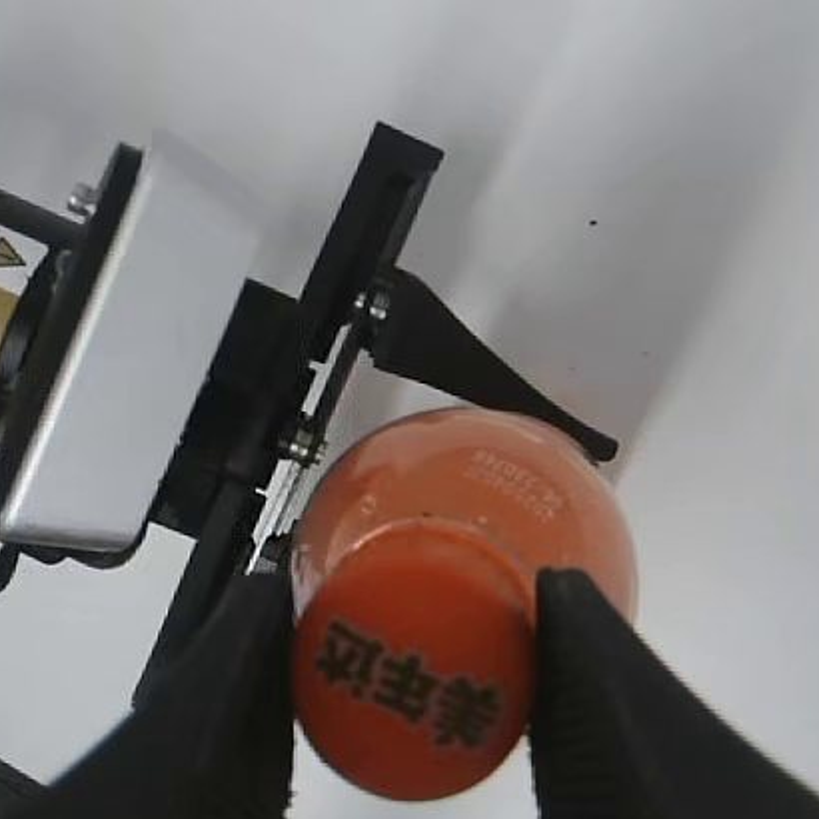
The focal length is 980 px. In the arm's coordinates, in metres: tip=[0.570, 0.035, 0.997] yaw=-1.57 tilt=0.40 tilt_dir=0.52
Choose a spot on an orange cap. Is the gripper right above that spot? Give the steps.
Orange cap: pixel (414, 682)
Spot straight below the gripper: (419, 648)
Gap right in the picture ≈ 0.001 m
Gap up in the picture ≈ -0.001 m
Picture right, in the arm's axes = (cos(yaw), sin(yaw)) = (cos(-1.57), sin(-1.57)) = (0.001, -1.000)
Picture up, in the arm's axes = (-sin(yaw), cos(yaw)) = (1.000, 0.001)
Move = gap right × picture right + gap up × picture up = 0.001 × (0.001, -1.000) + (-0.001) × (1.000, 0.001) = (-0.001, -0.001) m
New position = tip + move = (0.570, 0.035) + (-0.001, -0.001) = (0.569, 0.034) m
Distance to move = √((-0.001)² + (-0.001)²) = 0.001 m
Lined up (within 0.02 m)? 0.001 < 0.02, so yes
